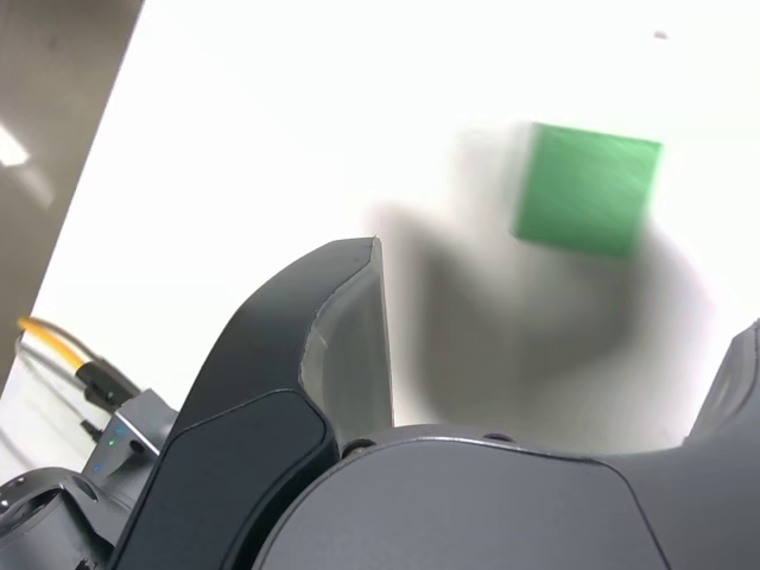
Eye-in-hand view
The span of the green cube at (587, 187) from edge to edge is 38 millimetres.
